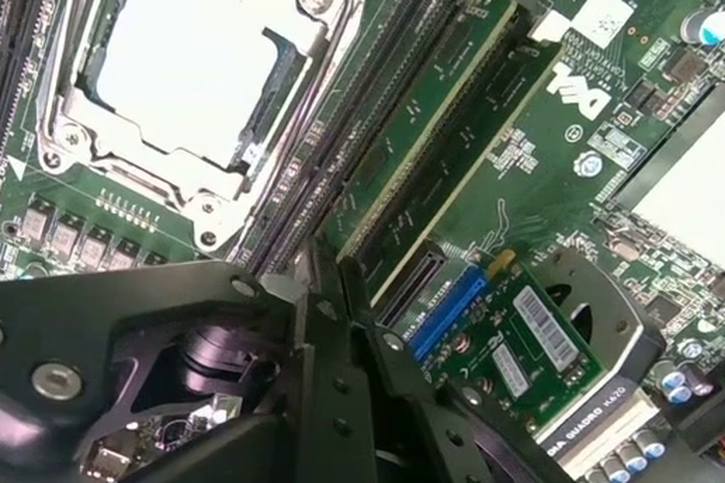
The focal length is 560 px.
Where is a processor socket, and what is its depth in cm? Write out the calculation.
Location: (196, 80)
Edges: (67, 3), (310, 122)
Size in the image = sqrt((310 - 67)^2 + (122 - 3)^2) = 271 px
Physical size: about 7.6 cm
Depth = focal length * physical size / size in the image = 560 * 7.6 / 271 = 15.7 cm
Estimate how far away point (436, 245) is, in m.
0.19
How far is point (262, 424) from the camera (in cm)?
8.6
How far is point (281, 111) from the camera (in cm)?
16.5
